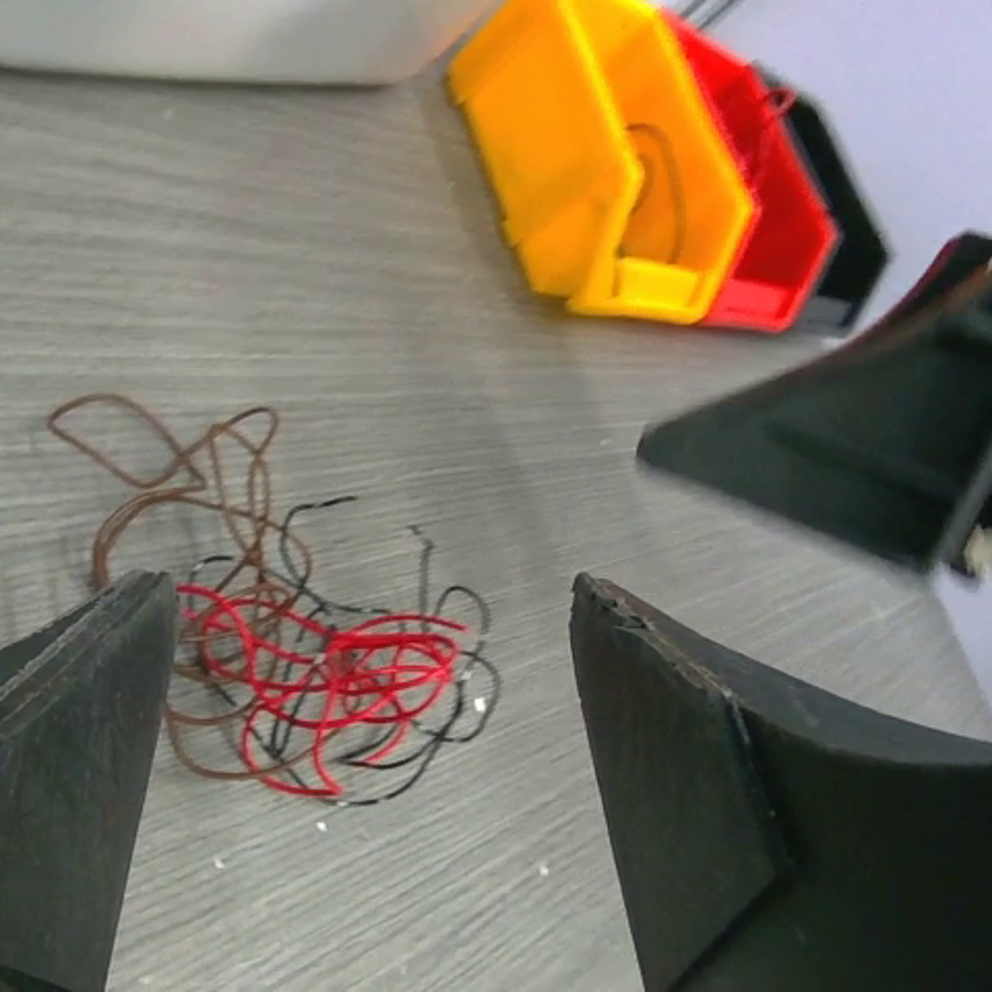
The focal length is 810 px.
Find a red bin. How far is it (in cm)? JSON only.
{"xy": [782, 263], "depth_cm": 53.0}
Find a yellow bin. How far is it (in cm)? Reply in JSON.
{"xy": [610, 249], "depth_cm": 37.7}
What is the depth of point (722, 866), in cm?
8.5
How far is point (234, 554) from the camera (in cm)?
25.6
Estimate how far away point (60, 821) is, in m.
0.10
